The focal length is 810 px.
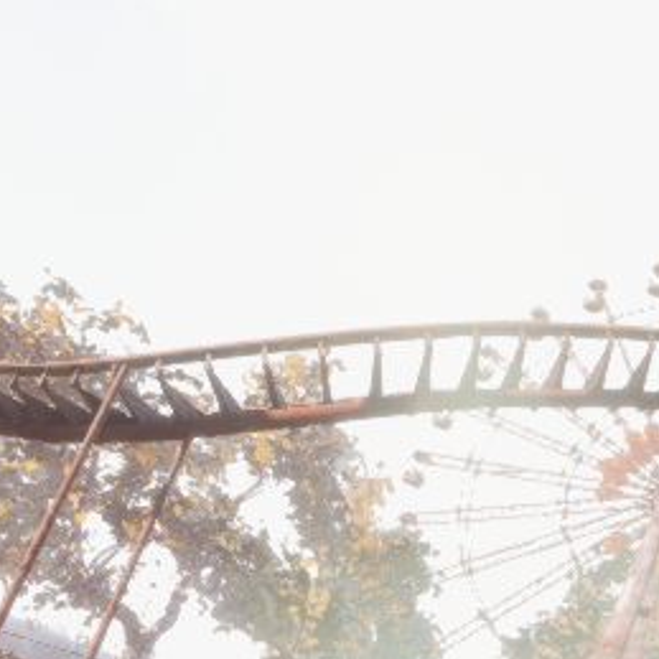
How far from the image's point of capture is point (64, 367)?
639 inches

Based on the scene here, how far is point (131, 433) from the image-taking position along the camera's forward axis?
52.2ft

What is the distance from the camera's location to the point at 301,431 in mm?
68647

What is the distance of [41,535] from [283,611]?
58.3 meters

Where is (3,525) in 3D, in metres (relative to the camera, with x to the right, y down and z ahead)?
(-27.72, 17.94, 76.32)

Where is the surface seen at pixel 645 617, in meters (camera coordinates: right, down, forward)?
(20.71, 19.01, 48.80)

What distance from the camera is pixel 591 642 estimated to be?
195 feet

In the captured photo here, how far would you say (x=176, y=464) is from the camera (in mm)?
16478

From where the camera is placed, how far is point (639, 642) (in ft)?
170

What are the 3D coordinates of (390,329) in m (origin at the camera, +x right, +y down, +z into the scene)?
(1.19, 0.10, 14.73)

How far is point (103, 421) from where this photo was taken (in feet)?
49.1

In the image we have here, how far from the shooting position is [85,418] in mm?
17078

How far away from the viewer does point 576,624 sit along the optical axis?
2404 inches
